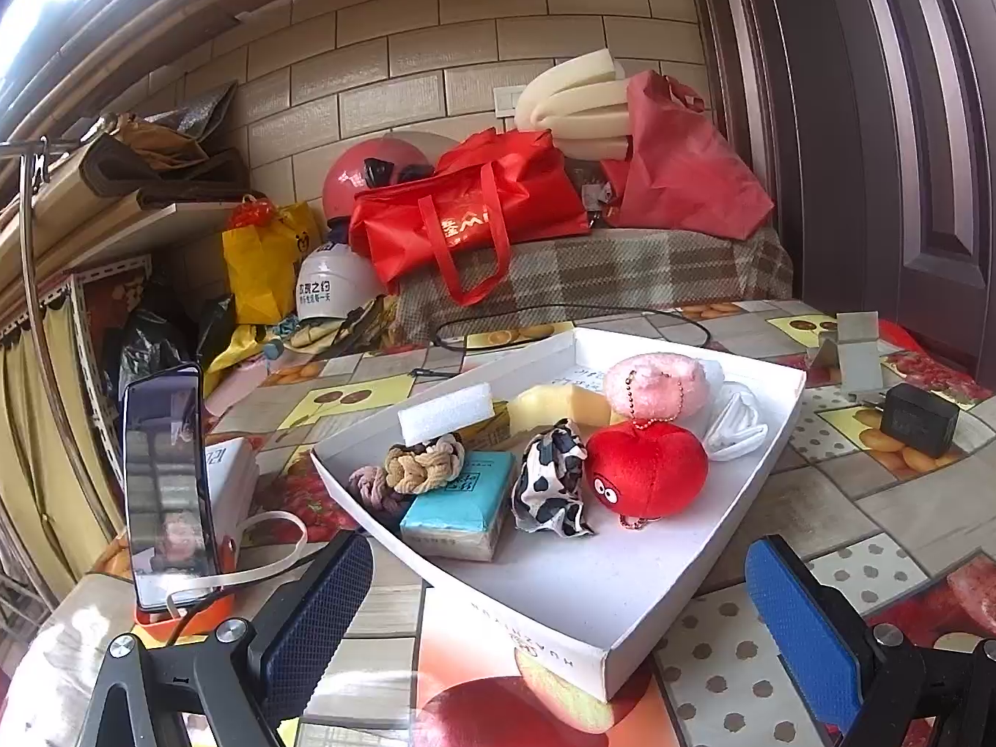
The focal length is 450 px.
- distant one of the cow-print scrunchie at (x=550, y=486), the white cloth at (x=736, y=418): white cloth
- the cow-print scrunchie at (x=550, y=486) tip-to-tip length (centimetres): 5.5
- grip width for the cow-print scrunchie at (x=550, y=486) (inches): 1.5
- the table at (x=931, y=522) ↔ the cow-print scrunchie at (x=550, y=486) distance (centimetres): 24.5
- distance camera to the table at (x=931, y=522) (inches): 8.2
